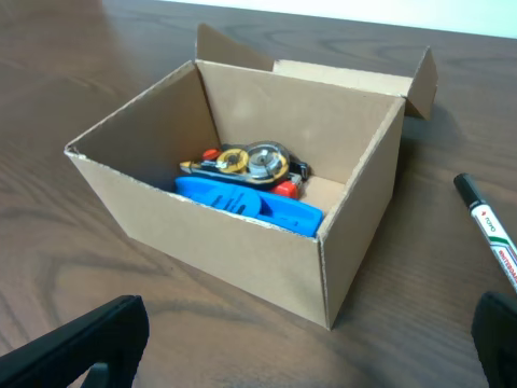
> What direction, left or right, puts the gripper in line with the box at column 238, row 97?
Left, that's it.
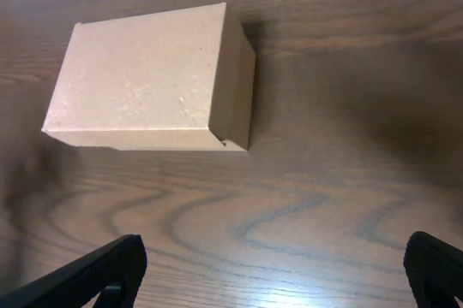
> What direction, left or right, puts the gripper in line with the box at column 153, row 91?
Left, that's it.
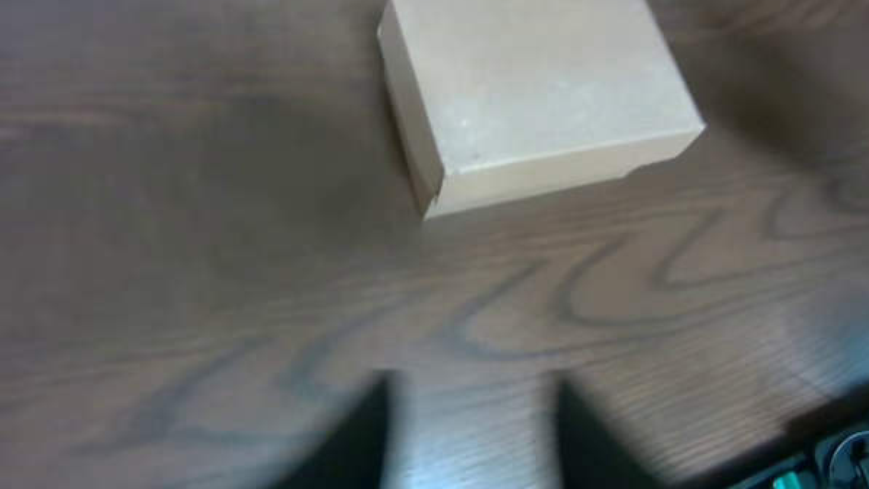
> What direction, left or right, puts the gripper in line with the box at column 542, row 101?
Right, that's it.
